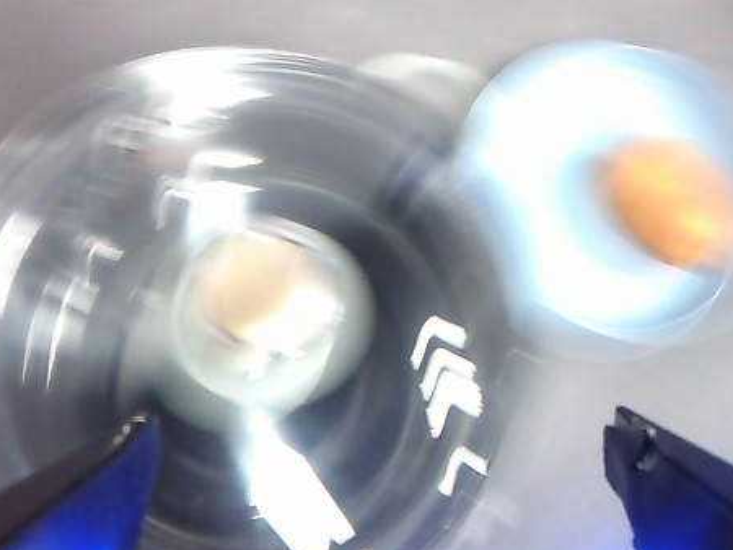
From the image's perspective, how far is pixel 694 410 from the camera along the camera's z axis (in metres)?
0.463

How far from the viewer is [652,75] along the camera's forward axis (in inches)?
20.31

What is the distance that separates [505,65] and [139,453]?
0.464 m

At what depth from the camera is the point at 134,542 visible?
0.337ft

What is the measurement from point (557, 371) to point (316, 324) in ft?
0.779

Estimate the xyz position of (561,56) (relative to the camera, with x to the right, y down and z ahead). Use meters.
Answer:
(0.135, -0.152, 0.513)

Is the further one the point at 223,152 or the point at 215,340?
the point at 223,152

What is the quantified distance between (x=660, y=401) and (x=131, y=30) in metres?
0.409

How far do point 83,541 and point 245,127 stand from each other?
26.8 centimetres

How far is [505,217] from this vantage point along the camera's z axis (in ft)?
1.559

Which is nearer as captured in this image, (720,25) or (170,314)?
(170,314)

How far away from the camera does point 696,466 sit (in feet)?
0.281

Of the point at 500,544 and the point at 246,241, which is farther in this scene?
the point at 246,241

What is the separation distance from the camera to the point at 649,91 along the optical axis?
1.684 feet

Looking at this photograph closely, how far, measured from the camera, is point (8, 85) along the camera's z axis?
18.04 inches

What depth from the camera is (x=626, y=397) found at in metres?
0.459

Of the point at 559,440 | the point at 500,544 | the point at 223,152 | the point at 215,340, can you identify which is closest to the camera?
the point at 500,544

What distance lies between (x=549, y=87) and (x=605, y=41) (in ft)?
0.204

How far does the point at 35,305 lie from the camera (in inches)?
12.32

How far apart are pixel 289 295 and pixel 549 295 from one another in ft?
0.814

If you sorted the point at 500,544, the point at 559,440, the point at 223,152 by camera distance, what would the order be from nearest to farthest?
the point at 500,544, the point at 223,152, the point at 559,440

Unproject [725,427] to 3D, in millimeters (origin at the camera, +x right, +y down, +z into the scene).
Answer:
(227, 96, 463)

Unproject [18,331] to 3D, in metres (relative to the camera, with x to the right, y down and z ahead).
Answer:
(-0.143, 0.023, 0.309)
